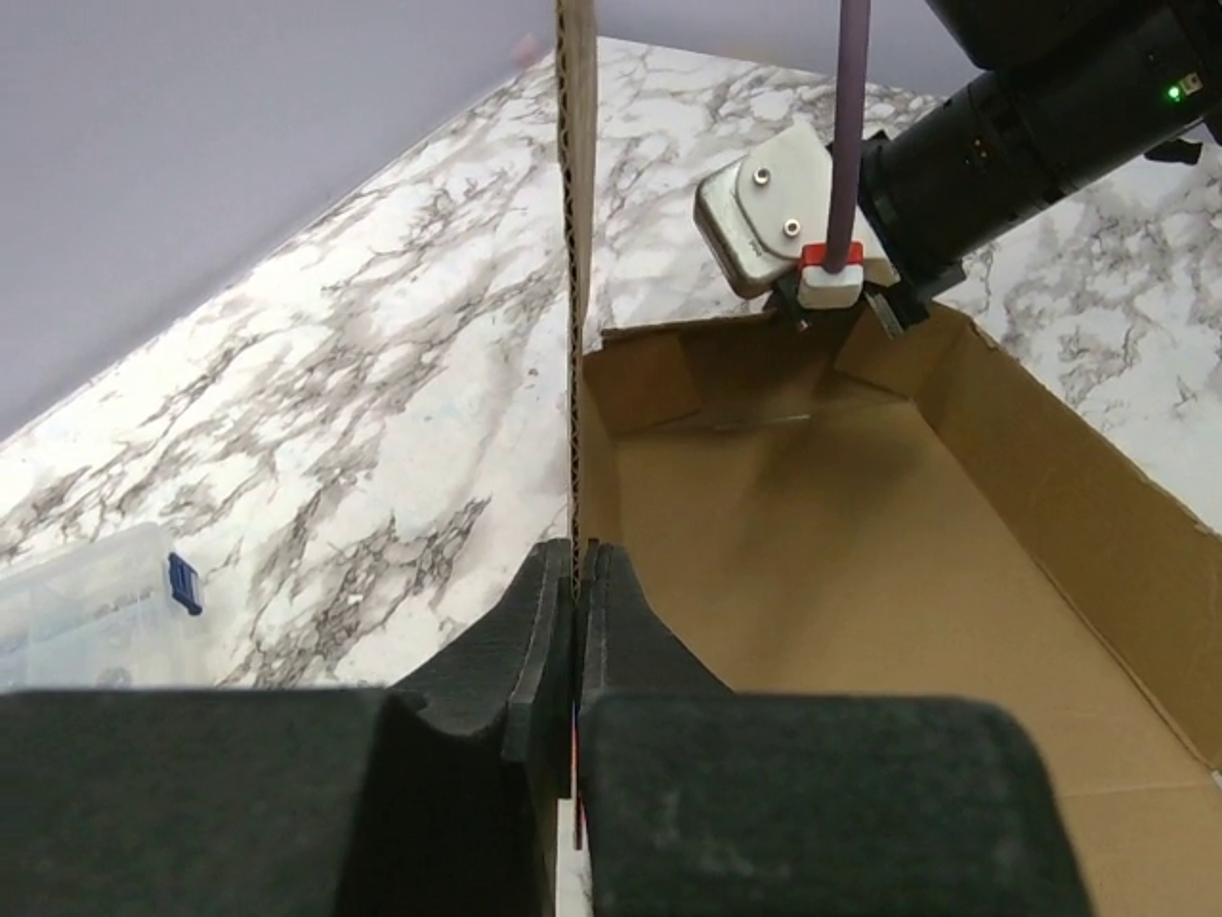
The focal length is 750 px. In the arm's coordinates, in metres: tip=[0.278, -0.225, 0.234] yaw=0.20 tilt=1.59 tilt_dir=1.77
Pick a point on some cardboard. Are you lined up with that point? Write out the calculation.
Cardboard: pixel (854, 511)
Spot straight below the gripper: (661, 850)
Offset right in the image ≈ 0.106 m
Offset up in the image ≈ 0.148 m
Image right, in the arm's axes = (cos(yaw), sin(yaw)) = (cos(0.20), sin(0.20)) = (0.980, 0.199)
Image up, in the arm's axes = (-sin(yaw), cos(yaw)) = (-0.199, 0.980)
Move = offset right × image right + offset up × image up = 0.106 × (0.980, 0.199) + 0.148 × (-0.199, 0.980) = (0.074, 0.166) m
New position = tip + move = (0.278, -0.225) + (0.074, 0.166) = (0.352, -0.059) m
Distance to move = √(0.074² + 0.166²) = 0.182 m
Lined up (within 0.02 m)? 0.182 ≥ 0.02, so no
